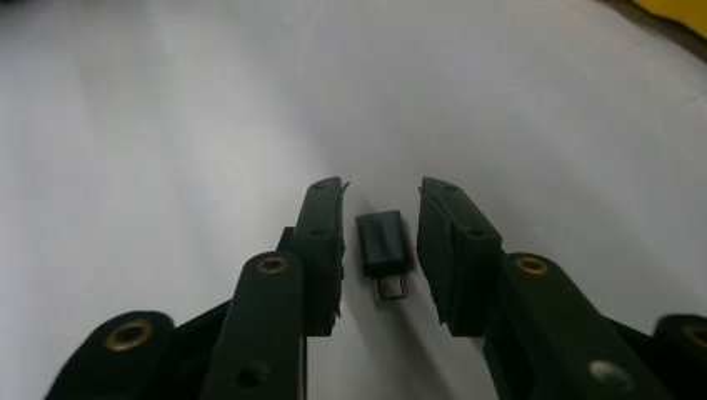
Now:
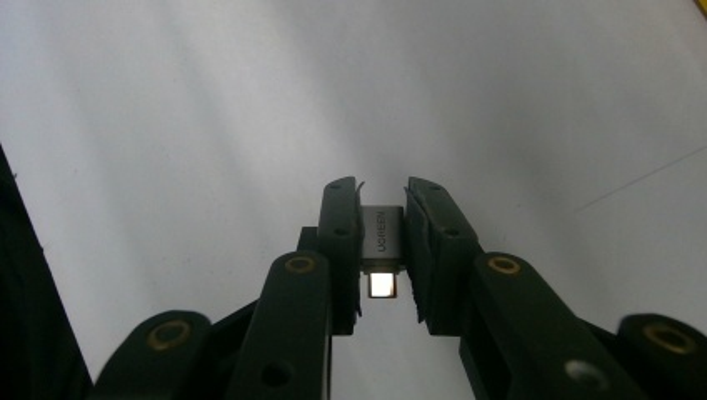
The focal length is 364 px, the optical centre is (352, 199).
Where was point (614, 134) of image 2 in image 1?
out of view
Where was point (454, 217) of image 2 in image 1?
on the gripper
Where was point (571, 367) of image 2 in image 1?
on the gripper
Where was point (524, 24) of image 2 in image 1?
out of view
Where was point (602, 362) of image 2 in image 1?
on the gripper
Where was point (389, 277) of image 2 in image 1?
moved
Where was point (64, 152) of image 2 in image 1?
out of view
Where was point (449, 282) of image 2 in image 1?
on the gripper
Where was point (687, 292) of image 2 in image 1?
out of view
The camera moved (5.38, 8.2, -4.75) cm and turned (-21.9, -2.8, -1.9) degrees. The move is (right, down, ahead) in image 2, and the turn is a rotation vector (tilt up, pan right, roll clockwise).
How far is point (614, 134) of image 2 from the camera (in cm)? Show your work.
Same point in image 1: out of view, so can't triangulate
Depth by eye ≈ 14.0 cm
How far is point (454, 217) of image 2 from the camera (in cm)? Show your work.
Same point in image 1: it moves with the camera, so can't triangulate
Depth by eye ≈ 7.8 cm
